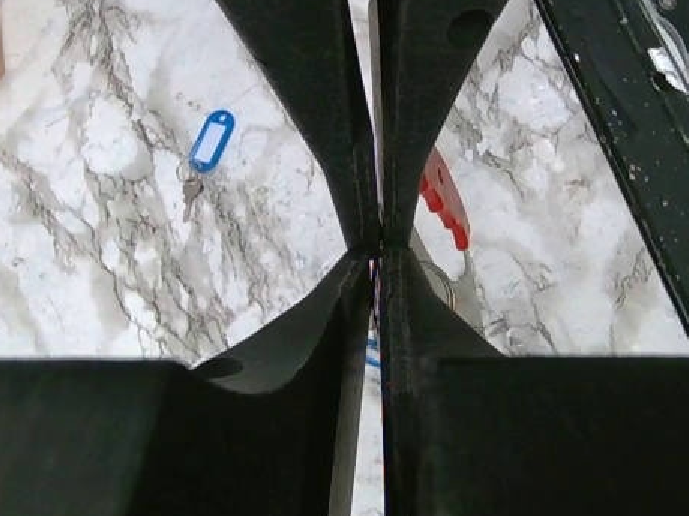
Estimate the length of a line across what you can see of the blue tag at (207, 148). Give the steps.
True size ≈ 4.8 cm
Edges: (197, 170), (226, 111)
Size in the image = √((226 − 197)² + (170 − 111)²) = 66 px
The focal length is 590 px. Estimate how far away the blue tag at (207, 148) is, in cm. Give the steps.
Depth = focal length × true size / size in the image = 590 × 4.8 / 66 = 42.9 cm
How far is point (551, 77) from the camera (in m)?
0.407
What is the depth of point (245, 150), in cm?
42.3
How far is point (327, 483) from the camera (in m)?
0.092
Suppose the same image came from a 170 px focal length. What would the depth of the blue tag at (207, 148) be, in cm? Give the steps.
Depth = focal length × true size / size in the image = 170 × 4.8 / 66 = 12.4 cm
